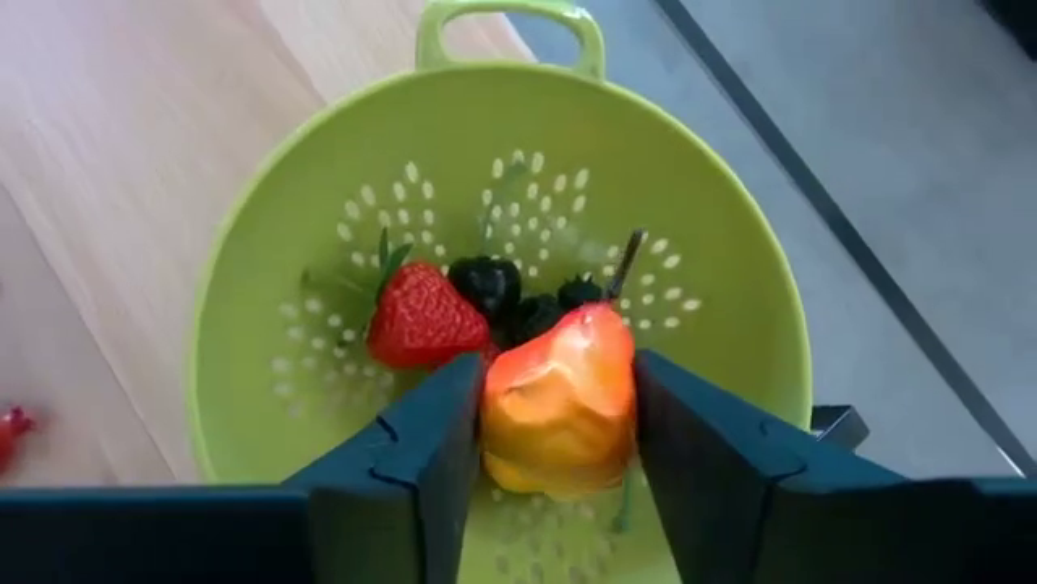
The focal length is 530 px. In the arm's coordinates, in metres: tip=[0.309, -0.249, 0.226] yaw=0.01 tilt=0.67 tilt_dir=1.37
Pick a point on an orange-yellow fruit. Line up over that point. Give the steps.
Orange-yellow fruit: at (558, 404)
Where the gripper would land: (562, 381)
Error right in the picture ≈ -0.004 m
Error up in the picture ≈ -0.006 m
Picture right, in the arm's axes = (cos(yaw), sin(yaw)) = (cos(0.01), sin(0.01)) = (1.000, 0.010)
Picture up, in the arm's axes = (-sin(yaw), cos(yaw)) = (-0.010, 1.000)
Move = error right × picture right + error up × picture up = -0.004 × (1.000, 0.010) + (-0.006) × (-0.010, 1.000) = (-0.004, -0.006) m
Goal = tip + move = (0.309, -0.249) + (-0.004, -0.006) = (0.305, -0.255) m
Length of the move = √((-0.004)² + (-0.006)²) = 0.007 m
Lined up before the move (within 0.02 m)? 0.007 < 0.02, so yes
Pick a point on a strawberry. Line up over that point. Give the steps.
Strawberry: at (425, 313)
Where the gripper would land: (562, 381)
Error right in the picture ≈ -0.029 m
Error up in the picture ≈ 0.023 m
Picture right, in the arm's axes = (cos(yaw), sin(yaw)) = (cos(0.01), sin(0.01)) = (1.000, 0.010)
Picture up, in the arm's axes = (-sin(yaw), cos(yaw)) = (-0.010, 1.000)
Move = error right × picture right + error up × picture up = -0.029 × (1.000, 0.010) + 0.023 × (-0.010, 1.000) = (-0.029, 0.023) m
Goal = tip + move = (0.309, -0.249) + (-0.029, 0.023) = (0.280, -0.226) m
Length of the move = √((-0.029)² + 0.023²) = 0.037 m
Lined up before the move (within 0.02 m)? 0.037 ≥ 0.02, so no
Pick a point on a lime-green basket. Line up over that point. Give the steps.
Lime-green basket: at (324, 211)
Where the gripper would land: (562, 381)
Error right in the picture ≈ -0.056 m
Error up in the picture ≈ 0.046 m
Picture right, in the arm's axes = (cos(yaw), sin(yaw)) = (cos(0.01), sin(0.01)) = (1.000, 0.010)
Picture up, in the arm's axes = (-sin(yaw), cos(yaw)) = (-0.010, 1.000)
Move = error right × picture right + error up × picture up = -0.056 × (1.000, 0.010) + 0.046 × (-0.010, 1.000) = (-0.056, 0.045) m
Goal = tip + move = (0.309, -0.249) + (-0.056, 0.045) = (0.253, -0.204) m
Length of the move = √((-0.056)² + 0.045²) = 0.072 m
Lined up before the move (within 0.02 m)? 0.072 ≥ 0.02, so no
